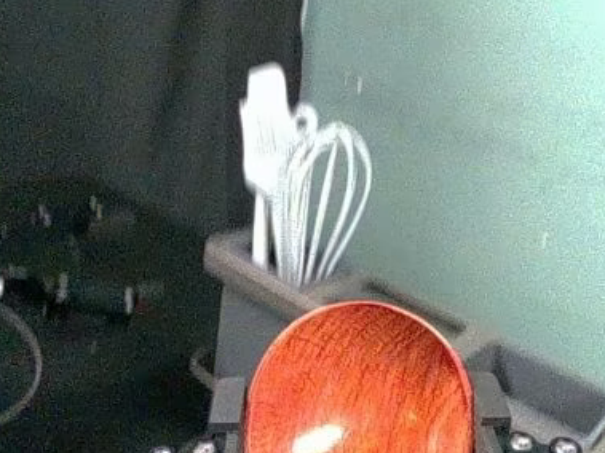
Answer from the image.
Work out whether pixel (521, 248) or pixel (243, 182) is the more distant one. Answer: pixel (243, 182)
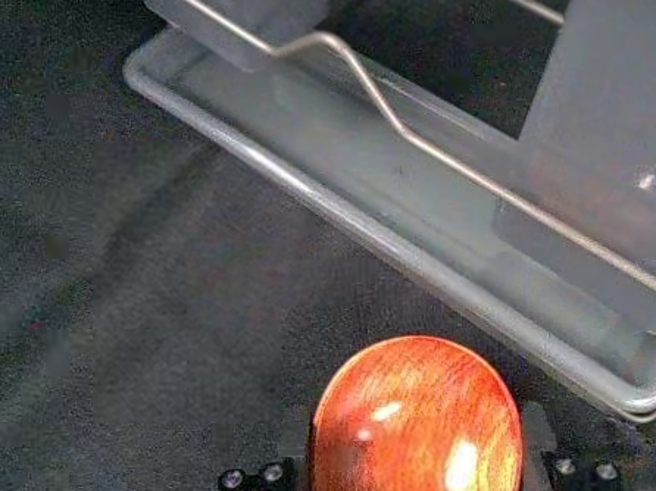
Work out whether pixel (455, 262) or pixel (75, 13) is the more distant one. Answer: pixel (75, 13)
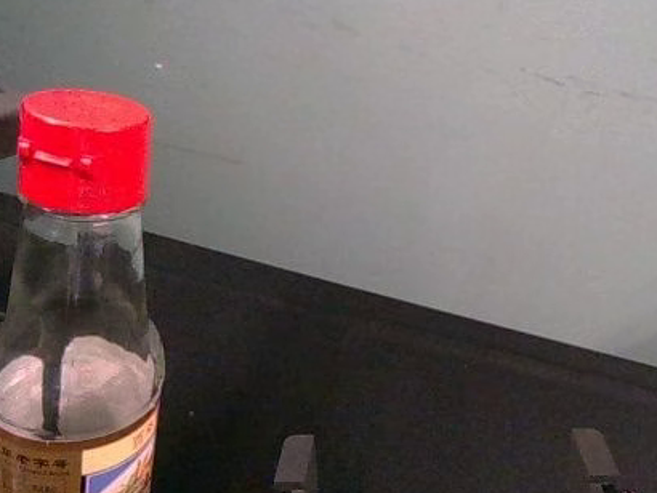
Work out whether pixel (56, 15) or pixel (516, 487) is the more distant one. Answer: pixel (56, 15)
